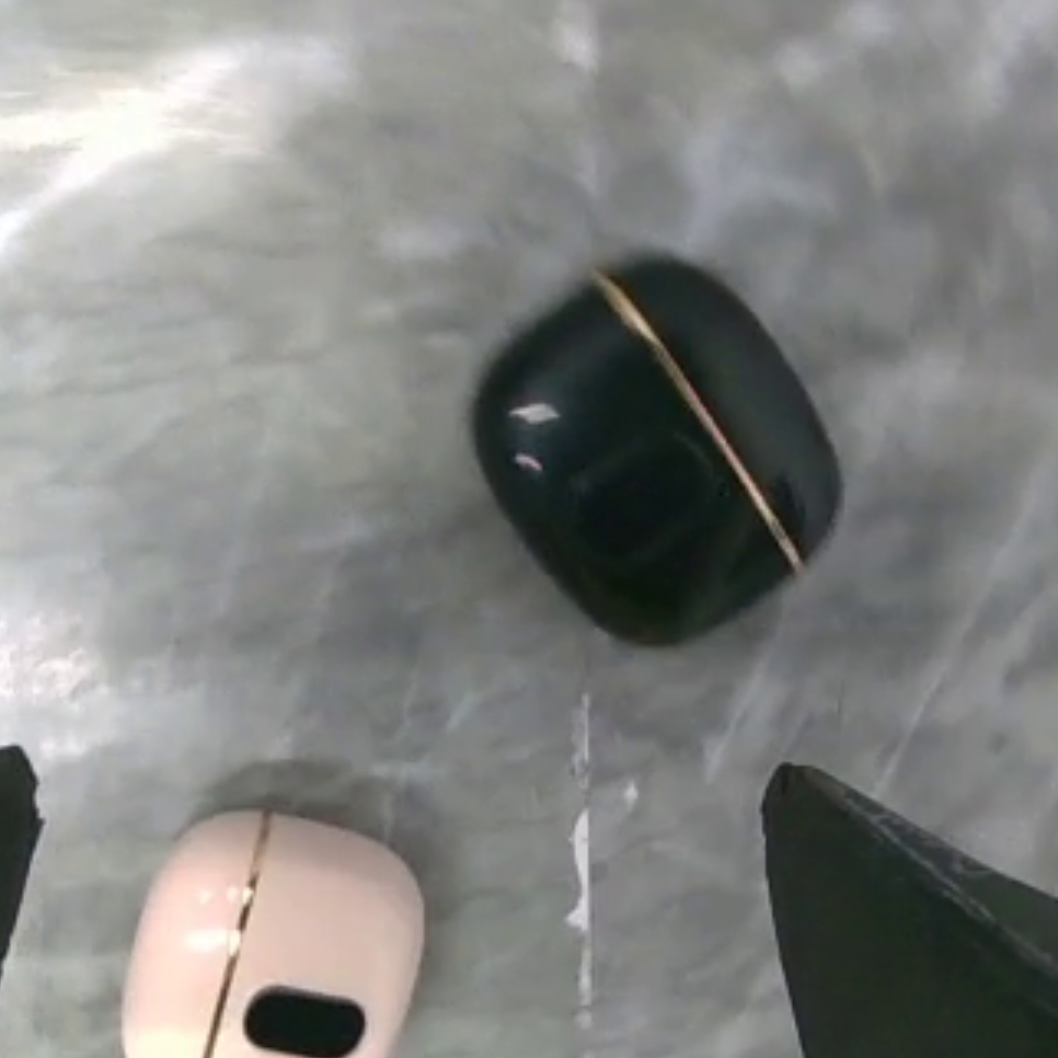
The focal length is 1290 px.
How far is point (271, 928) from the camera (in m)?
0.195
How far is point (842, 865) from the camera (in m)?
0.119
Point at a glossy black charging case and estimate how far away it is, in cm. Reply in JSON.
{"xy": [652, 438], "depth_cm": 17.6}
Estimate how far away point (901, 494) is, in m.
0.204
